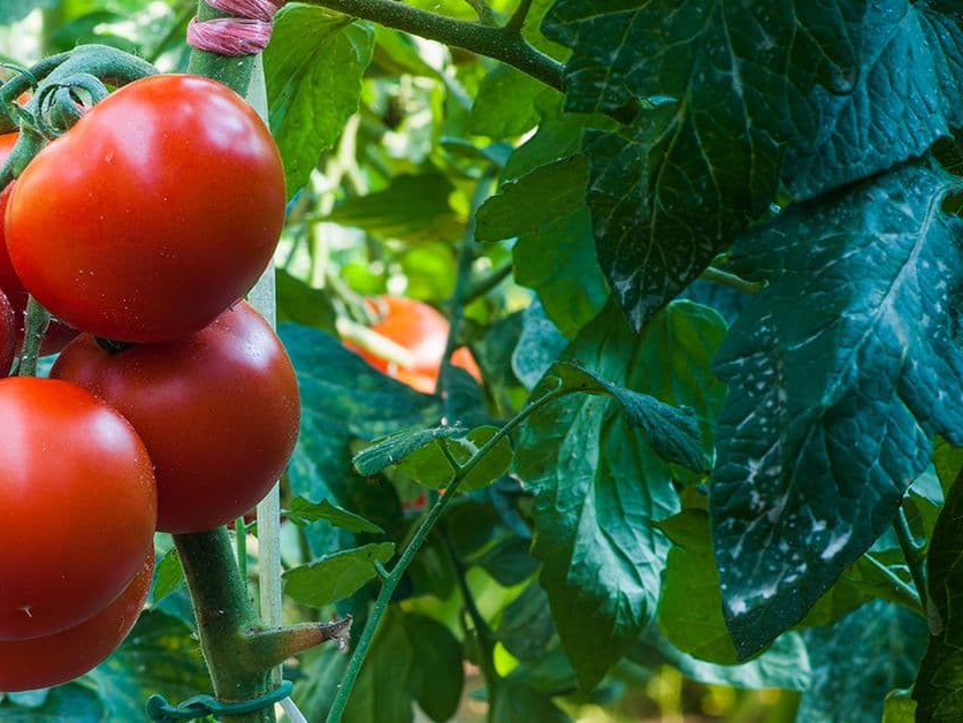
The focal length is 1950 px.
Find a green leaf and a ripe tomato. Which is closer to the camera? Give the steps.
Green leaf: pixel (611, 481), depth ≈ 69.8 cm
Ripe tomato: pixel (148, 211), depth ≈ 48.4 cm
Depths: 48.4 < 69.8
Answer: ripe tomato
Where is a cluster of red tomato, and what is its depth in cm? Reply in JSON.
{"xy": [75, 438], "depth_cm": 48.7}
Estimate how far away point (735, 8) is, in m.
0.479
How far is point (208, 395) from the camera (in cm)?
51.2
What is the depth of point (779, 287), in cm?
48.6
